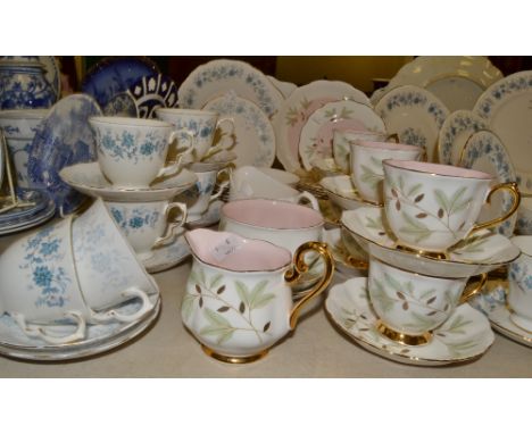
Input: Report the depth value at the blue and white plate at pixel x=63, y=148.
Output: 79.3 cm
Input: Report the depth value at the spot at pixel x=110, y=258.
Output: 61.6 cm
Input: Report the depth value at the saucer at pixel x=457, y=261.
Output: 59.6 cm
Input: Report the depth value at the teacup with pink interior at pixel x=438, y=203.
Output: 61.0 cm
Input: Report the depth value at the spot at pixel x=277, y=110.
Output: 106.7 cm
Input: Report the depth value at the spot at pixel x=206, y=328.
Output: 60.8 cm
